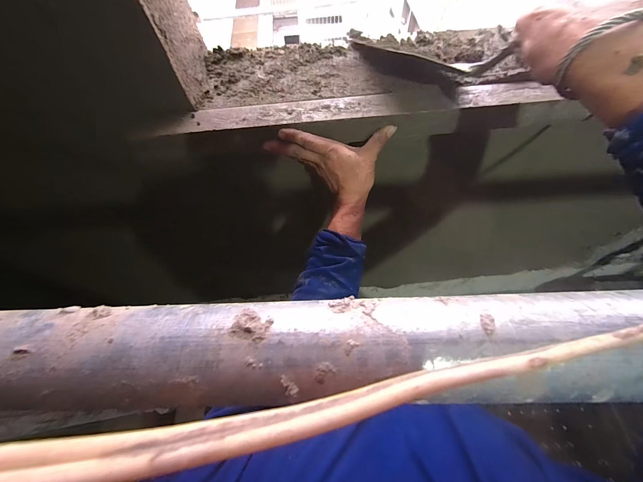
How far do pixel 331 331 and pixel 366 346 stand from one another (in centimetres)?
1.5

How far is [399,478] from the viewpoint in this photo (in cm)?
19.5

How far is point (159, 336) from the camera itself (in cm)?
12.1

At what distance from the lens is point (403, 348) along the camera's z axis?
11.2 centimetres

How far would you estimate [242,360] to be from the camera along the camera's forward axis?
0.375 ft

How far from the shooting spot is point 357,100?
39.6 cm

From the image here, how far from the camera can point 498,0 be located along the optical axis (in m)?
1.846

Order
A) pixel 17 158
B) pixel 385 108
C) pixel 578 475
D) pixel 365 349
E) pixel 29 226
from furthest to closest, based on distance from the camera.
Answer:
pixel 29 226 → pixel 17 158 → pixel 385 108 → pixel 578 475 → pixel 365 349

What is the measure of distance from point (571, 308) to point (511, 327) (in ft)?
0.099

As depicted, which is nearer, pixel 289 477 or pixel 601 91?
pixel 289 477

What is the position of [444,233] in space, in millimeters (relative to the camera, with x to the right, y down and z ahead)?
(385, -24, 868)

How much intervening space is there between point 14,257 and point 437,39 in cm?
96.6

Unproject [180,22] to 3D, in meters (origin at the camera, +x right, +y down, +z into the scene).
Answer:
(-0.190, -0.295, 0.375)

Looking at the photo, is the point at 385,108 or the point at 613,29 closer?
the point at 613,29

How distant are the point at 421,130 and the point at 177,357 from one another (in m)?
0.419

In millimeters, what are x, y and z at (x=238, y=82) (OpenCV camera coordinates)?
(-128, -246, 429)

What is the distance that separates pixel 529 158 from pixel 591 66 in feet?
1.658

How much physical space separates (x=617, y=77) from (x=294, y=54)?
0.403 m

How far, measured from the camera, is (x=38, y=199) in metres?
0.624

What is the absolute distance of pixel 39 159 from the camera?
577 millimetres

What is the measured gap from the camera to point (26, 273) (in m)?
0.662

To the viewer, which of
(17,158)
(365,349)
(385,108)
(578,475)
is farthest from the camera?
(17,158)

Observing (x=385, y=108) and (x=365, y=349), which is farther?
(x=385, y=108)
